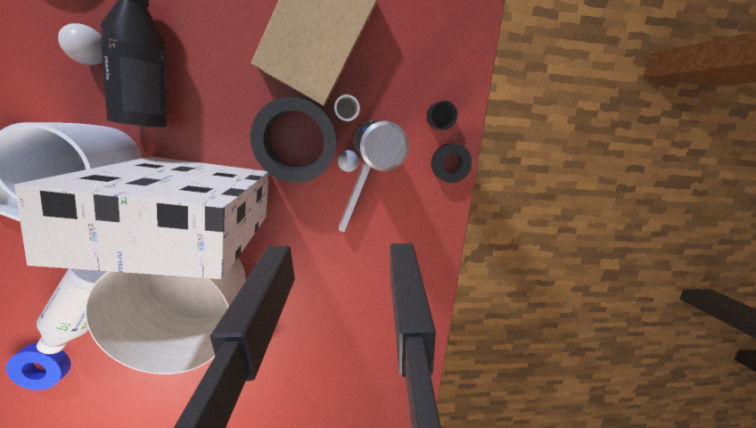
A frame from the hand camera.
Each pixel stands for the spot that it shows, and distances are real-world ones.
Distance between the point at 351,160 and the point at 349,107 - 7.7 centimeters
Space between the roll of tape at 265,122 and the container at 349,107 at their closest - 1.1 centimeters
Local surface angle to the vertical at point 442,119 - 89 deg
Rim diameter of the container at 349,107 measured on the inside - 2.7 centimeters
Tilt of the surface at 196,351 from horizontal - 87 deg
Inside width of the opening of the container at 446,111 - 3.7 centimeters
